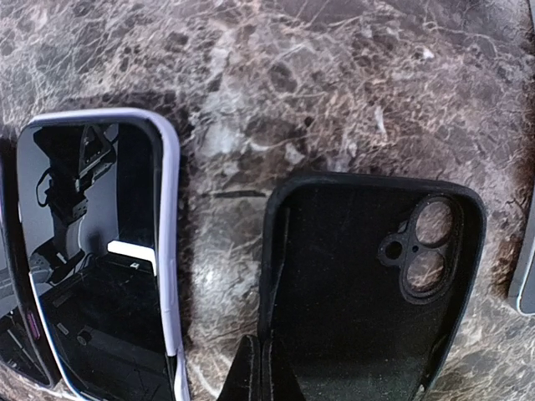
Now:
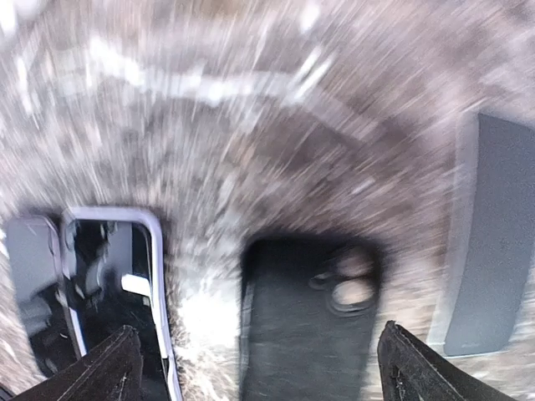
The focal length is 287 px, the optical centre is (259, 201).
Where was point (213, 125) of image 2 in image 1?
out of view
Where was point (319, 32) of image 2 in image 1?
out of view
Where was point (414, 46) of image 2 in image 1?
out of view
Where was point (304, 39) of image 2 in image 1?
out of view
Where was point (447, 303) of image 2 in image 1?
[528, 238]
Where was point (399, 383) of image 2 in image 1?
on the gripper
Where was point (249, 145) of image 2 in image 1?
out of view
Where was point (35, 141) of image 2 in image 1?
out of view
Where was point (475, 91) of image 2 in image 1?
out of view
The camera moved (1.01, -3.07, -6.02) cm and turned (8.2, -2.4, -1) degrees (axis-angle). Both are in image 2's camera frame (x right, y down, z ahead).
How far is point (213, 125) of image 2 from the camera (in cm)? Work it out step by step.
In image 1: out of view, so can't triangulate
Depth by eye ~ 15.5 cm
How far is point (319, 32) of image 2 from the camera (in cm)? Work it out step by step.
In image 1: out of view, so can't triangulate
Depth by eye ~ 14.4 cm
